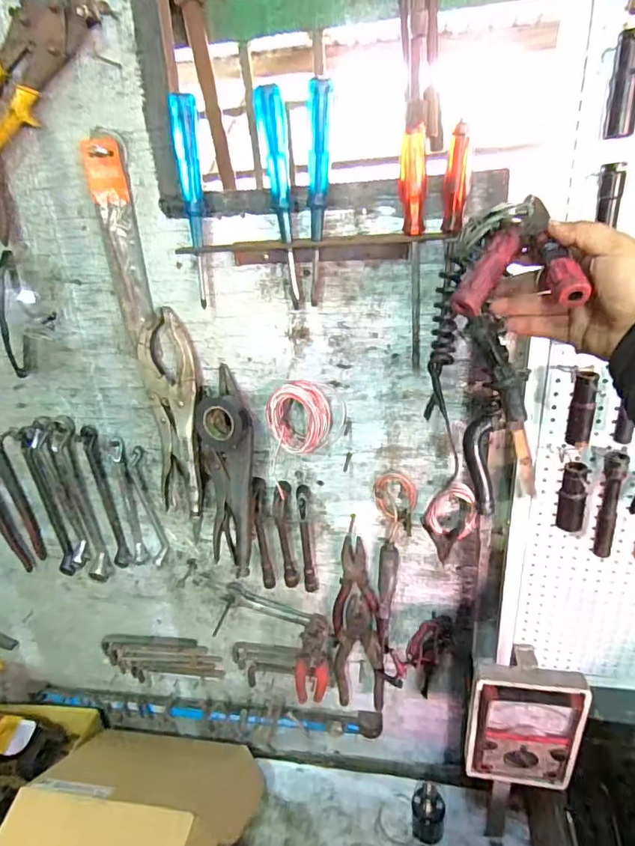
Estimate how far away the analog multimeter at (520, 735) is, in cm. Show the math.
Edge pixels: (468, 715), (584, 731)
Physical span across the view ~ 13.9 cm
Span in the image = sqrt((584 - 468)**2 + (731 - 715)**2) = 117 px
Focal length ~ 500 px
Depth = focal length * physical span / span in the image = 500 * 13.9 / 117 = 59.4 cm
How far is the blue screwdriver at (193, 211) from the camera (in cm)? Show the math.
Edge pixels: (185, 92), (203, 308)
Physical span across the view ~ 22.1 cm
Span in the image = sqrt((203 - 185)**2 + (308 - 92)**2) = 217 px
Depth = focal length * physical span / span in the image = 500 * 22.1 / 217 = 50.9 cm
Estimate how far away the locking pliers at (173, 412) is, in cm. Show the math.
Edge pixels: (160, 308), (197, 517)
Physical span across the view ~ 26.0 cm
Span in the image = sqrt((197 - 160)**2 + (517 - 308)**2) = 212 px
Depth = focal length * physical span / span in the image = 500 * 26.0 / 212 = 61.3 cm
